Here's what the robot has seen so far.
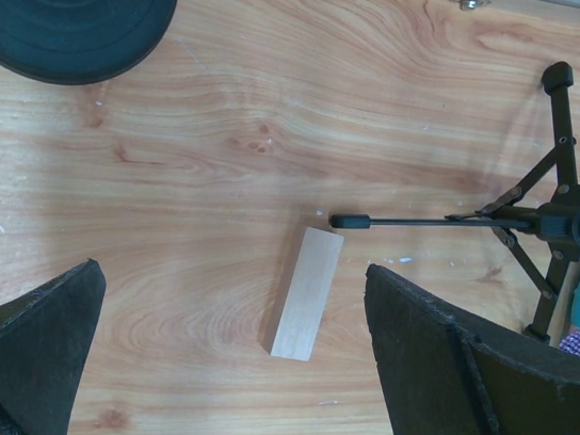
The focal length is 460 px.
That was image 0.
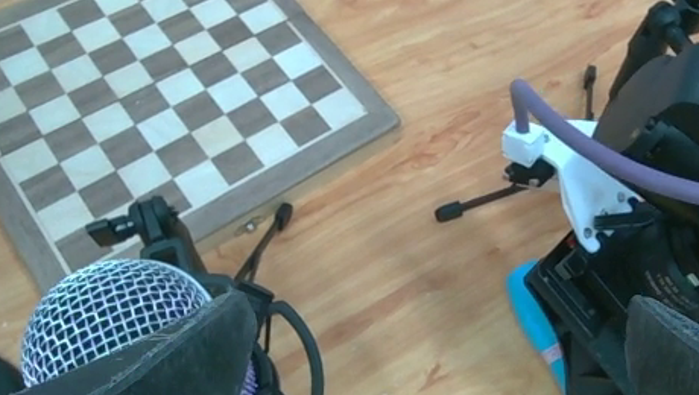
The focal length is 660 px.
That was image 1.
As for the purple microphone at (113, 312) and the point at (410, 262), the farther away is the point at (410, 262).
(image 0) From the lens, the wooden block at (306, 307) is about 26.4 cm away.
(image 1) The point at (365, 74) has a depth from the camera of 59.7 cm.
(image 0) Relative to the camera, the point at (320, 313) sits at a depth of 26.8 cm.
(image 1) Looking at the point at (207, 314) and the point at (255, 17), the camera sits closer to the point at (207, 314).
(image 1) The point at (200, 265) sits 31.7 cm from the camera.
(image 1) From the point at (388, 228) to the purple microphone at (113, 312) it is 35.3 cm.
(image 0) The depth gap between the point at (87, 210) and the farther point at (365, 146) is 6.3 cm.
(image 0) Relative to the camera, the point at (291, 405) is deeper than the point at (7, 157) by 7.8 cm.
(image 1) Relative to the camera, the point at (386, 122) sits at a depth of 53.9 cm.
